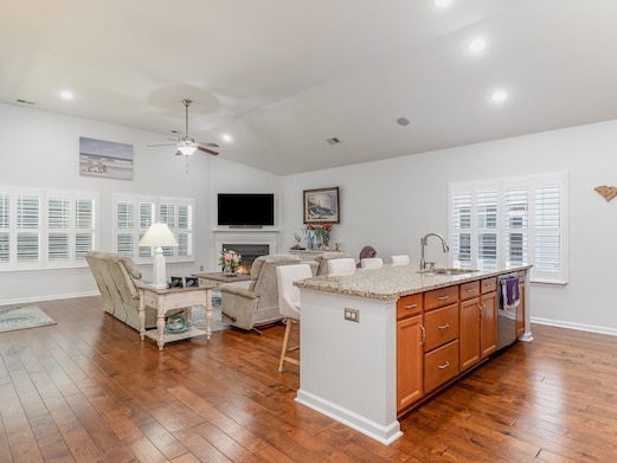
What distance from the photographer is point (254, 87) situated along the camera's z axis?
5.35 m

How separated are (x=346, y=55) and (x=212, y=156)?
5711 millimetres

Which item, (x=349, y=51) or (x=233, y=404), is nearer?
(x=233, y=404)

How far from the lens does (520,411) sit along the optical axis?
2751 millimetres

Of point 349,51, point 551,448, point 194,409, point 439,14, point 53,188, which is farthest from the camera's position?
point 53,188

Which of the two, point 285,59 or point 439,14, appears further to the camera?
point 285,59

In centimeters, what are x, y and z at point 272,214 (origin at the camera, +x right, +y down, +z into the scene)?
(-90, -42, 931)

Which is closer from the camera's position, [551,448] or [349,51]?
[551,448]

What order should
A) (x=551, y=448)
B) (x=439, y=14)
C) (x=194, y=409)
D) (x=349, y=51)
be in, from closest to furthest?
1. (x=551, y=448)
2. (x=194, y=409)
3. (x=439, y=14)
4. (x=349, y=51)

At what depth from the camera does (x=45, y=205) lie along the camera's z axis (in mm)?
6785

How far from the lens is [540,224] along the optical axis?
17.5ft

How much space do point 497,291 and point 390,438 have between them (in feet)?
7.11

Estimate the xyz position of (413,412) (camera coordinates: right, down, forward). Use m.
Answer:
(0.77, 1.33, 2.71)

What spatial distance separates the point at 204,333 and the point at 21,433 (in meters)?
2.35

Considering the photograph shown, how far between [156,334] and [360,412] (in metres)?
2.99

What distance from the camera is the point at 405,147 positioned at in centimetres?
663

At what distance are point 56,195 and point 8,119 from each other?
57.8 inches

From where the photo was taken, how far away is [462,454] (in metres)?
2.21

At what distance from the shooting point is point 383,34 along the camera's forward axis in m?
3.86

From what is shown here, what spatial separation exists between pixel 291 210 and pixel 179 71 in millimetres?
4861

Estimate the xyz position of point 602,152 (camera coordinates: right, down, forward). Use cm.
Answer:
(380, -103, 486)

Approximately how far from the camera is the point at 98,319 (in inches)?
215

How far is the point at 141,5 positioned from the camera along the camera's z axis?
3.52 metres
